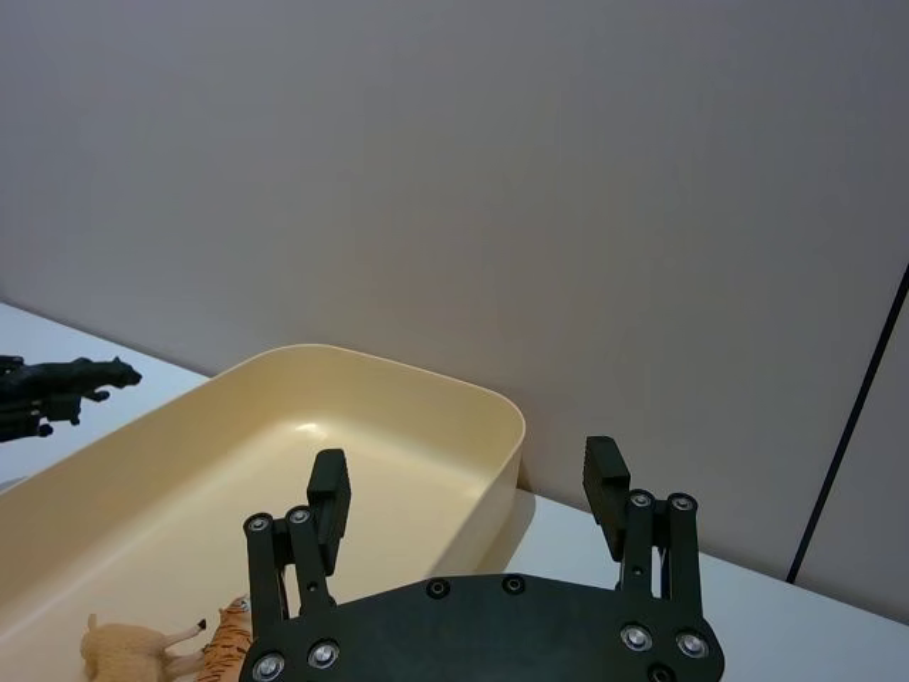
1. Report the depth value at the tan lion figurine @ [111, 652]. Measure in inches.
approx. 11.3 inches
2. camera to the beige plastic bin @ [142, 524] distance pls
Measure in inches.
approx. 15.7 inches
